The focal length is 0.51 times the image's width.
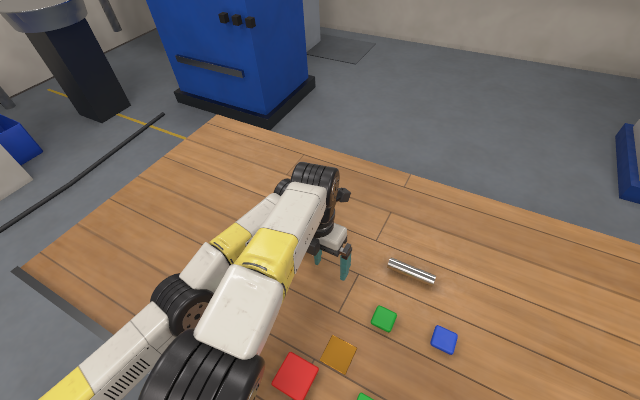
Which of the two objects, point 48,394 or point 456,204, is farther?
point 456,204

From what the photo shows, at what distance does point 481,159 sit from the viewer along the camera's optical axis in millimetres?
2609

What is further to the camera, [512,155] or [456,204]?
[512,155]

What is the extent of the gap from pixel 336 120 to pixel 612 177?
2157mm

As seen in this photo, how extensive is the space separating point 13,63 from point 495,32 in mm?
5238

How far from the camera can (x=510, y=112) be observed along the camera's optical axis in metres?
3.02

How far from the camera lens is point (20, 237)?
2281mm

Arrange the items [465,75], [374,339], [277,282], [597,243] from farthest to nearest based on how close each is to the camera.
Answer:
1. [465,75]
2. [597,243]
3. [374,339]
4. [277,282]

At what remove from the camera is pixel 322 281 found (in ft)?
3.32

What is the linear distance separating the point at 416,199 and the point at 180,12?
2.52 m

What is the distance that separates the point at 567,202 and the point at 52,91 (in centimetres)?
501.0

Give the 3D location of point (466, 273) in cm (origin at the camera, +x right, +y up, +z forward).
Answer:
(44.6, -22.4, 100.8)

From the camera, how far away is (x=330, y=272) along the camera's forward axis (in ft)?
3.38

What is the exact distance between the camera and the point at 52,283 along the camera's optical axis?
1049 millimetres

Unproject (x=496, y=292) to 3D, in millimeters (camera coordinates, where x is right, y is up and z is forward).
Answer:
(513, -269, 963)

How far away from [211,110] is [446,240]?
2765 millimetres

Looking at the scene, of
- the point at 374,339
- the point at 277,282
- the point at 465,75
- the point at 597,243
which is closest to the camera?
the point at 277,282

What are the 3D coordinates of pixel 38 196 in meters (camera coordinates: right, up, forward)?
(-2.164, 0.027, 2.548)

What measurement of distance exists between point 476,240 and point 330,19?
4.24m

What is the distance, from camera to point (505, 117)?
2.97m

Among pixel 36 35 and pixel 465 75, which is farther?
pixel 465 75

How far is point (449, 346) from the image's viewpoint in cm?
85.1

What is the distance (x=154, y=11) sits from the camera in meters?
2.76
